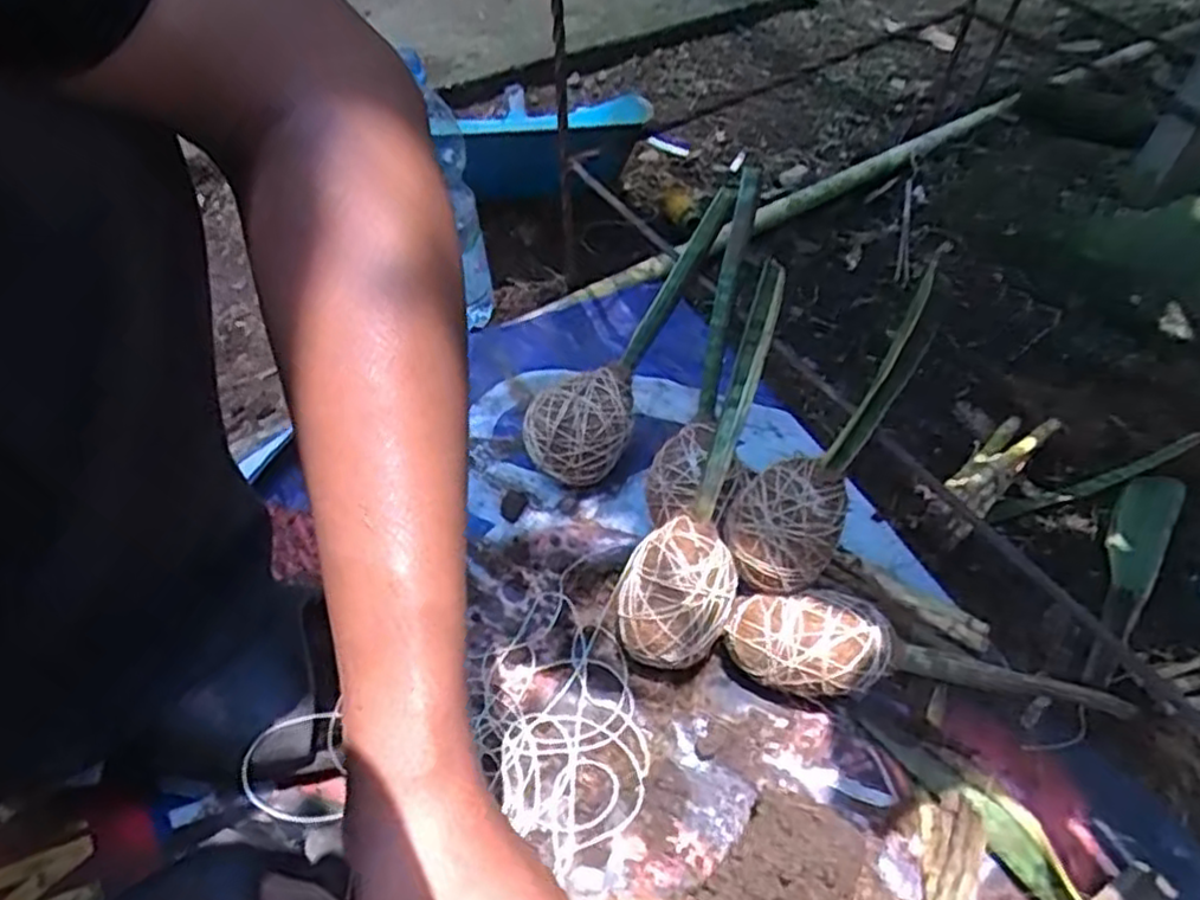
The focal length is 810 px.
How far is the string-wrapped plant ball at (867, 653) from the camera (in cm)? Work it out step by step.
Edges: (745, 674), (1120, 698)
Real size ~ 23.5 cm
Size in the image = sqrt((1120 - 745)**2 + (698 - 674)**2) = 376 px
Depth = focal length * real size / size in the image = 810 * 23.5 / 376 = 50.6 cm
